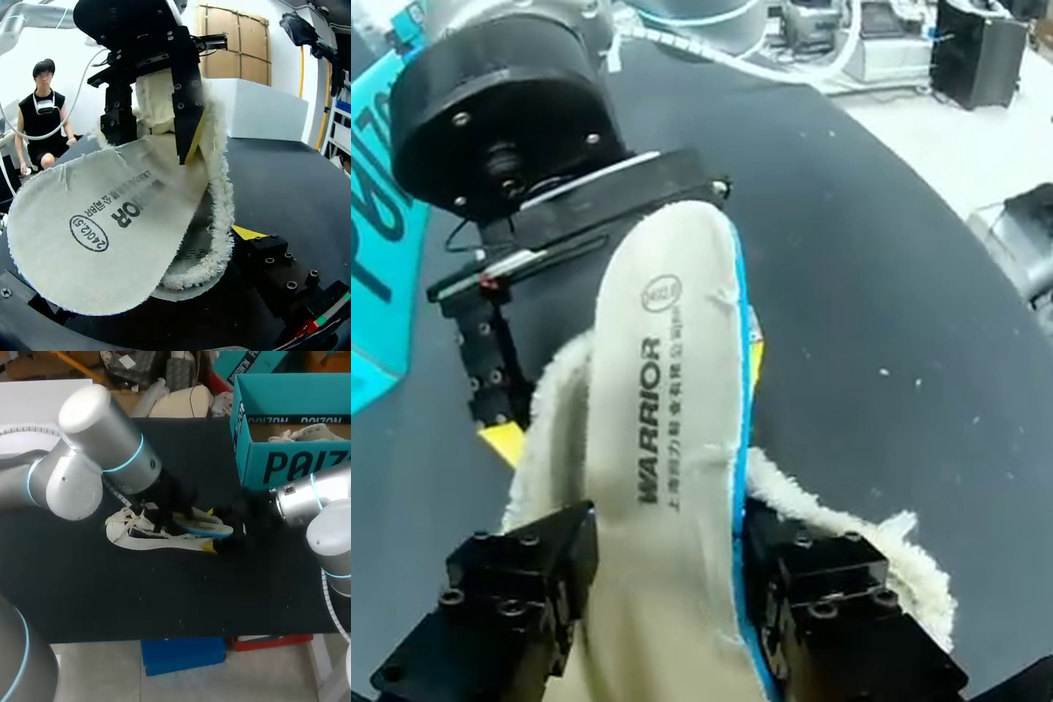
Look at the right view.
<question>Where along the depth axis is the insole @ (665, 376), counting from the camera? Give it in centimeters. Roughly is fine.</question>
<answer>That's 12 cm.</answer>
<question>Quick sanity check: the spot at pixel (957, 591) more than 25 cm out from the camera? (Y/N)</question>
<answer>N</answer>
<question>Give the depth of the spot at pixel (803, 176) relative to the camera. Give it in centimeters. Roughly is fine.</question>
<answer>Approximately 24 cm.</answer>
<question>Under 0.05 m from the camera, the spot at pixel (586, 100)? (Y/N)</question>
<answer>N</answer>
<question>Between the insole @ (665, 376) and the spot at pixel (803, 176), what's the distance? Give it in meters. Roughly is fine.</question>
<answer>Roughly 0.18 m.</answer>
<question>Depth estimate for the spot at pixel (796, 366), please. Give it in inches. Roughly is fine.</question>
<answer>Roughly 7 in from the viewpoint.</answer>
